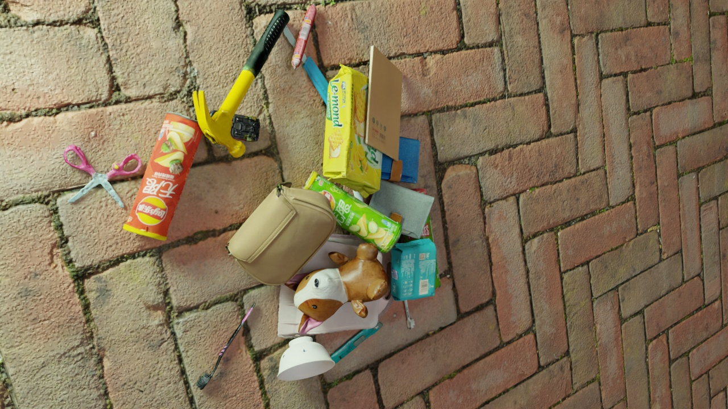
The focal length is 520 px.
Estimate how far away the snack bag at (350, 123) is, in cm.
106.1
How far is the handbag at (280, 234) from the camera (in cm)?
98.9
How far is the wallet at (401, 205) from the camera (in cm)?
113.7
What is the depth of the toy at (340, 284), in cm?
101.3
